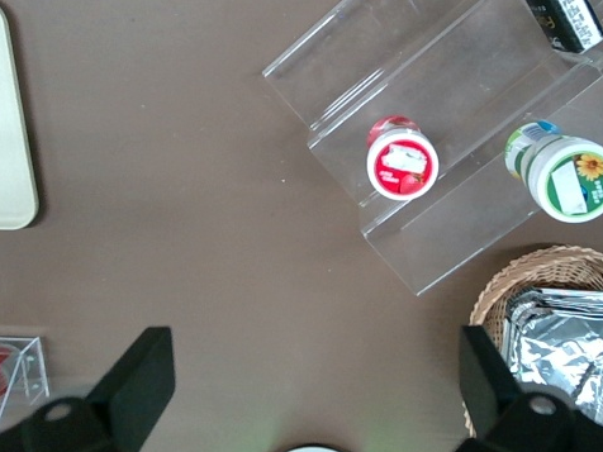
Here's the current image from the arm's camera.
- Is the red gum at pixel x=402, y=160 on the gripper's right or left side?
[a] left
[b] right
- b
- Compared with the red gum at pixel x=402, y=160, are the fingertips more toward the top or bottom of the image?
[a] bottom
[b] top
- a
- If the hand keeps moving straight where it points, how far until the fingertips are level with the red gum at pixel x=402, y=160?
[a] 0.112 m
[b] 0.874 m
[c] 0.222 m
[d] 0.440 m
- c
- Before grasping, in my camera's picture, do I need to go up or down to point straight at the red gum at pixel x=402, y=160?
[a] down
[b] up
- b
